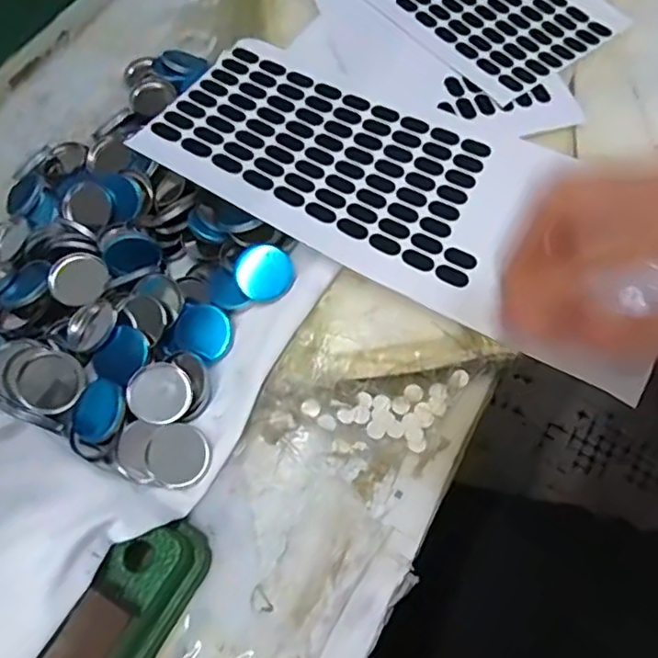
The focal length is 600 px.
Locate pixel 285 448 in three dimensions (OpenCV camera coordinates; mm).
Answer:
(-22, 61, 304)

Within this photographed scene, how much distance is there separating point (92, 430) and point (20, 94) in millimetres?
286

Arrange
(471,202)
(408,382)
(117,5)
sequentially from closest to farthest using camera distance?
(408,382) < (471,202) < (117,5)

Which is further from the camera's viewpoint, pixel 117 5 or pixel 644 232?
pixel 117 5

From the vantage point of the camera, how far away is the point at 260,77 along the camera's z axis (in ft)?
1.230

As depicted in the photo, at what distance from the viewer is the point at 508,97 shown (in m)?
0.375

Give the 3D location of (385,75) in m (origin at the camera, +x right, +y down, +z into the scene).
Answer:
(0.036, -0.162, 0.382)

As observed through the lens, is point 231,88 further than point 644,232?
Yes

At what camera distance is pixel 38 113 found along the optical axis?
43.1 cm

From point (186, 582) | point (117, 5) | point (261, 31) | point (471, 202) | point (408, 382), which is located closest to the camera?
point (186, 582)

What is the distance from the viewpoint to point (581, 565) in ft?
1.414

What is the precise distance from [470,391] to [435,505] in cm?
6.1

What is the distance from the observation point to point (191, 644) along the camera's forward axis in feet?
0.881

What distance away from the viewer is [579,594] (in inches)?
16.62

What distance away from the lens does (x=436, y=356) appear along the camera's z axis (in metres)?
0.307

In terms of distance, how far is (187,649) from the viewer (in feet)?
0.878

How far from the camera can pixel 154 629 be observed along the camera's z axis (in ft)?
0.860

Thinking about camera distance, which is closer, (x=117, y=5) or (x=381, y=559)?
(x=381, y=559)

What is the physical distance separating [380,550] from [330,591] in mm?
30

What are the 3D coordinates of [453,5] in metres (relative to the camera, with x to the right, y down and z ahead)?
(0.087, -0.226, 0.417)

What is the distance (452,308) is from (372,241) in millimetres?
57

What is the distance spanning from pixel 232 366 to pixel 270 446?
0.151 ft

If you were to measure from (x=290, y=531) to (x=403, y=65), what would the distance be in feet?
0.967
